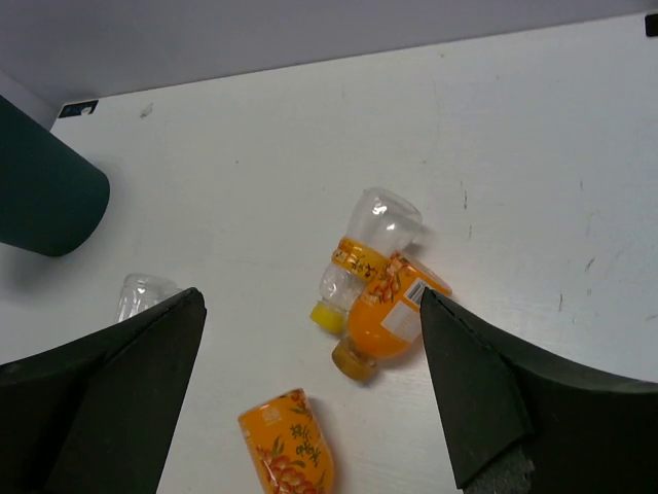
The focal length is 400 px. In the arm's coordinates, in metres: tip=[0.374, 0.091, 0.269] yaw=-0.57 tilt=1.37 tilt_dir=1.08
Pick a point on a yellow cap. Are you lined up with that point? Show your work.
Yellow cap: pixel (348, 362)
Where the gripper would land if it went straight down: (429, 390)
Gap right in the picture ~ -0.064 m
Gap up in the picture ~ 0.022 m
Picture right, in the arm's axes = (cos(yaw), sin(yaw)) = (cos(-0.57), sin(-0.57)) = (0.842, -0.540)
Picture up, in the arm's axes = (-sin(yaw), cos(yaw)) = (0.540, 0.842)
Move = gap right * picture right + gap up * picture up = -0.064 * (0.842, -0.540) + 0.022 * (0.540, 0.842) = (-0.042, 0.053) m
Target = tip + move = (0.374, 0.091) + (-0.042, 0.053) = (0.332, 0.144) m
Length of the move = sqrt((-0.042)**2 + 0.053**2) = 0.068 m
Lined up (within 0.02 m)? 0.068 >= 0.02, so no
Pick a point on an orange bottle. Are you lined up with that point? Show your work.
Orange bottle: pixel (385, 316)
Where the gripper would land if it went straight down: (429, 390)
Gap right in the picture ~ -0.021 m
Gap up in the picture ~ 0.052 m
Picture right, in the arm's axes = (cos(yaw), sin(yaw)) = (cos(-0.57), sin(-0.57)) = (0.842, -0.540)
Picture up, in the arm's axes = (-sin(yaw), cos(yaw)) = (0.540, 0.842)
Move = gap right * picture right + gap up * picture up = -0.021 * (0.842, -0.540) + 0.052 * (0.540, 0.842) = (0.010, 0.055) m
Target = tip + move = (0.374, 0.091) + (0.010, 0.055) = (0.384, 0.146) m
Length of the move = sqrt(0.010**2 + 0.055**2) = 0.056 m
Lined up (within 0.02 m)? 0.056 >= 0.02, so no
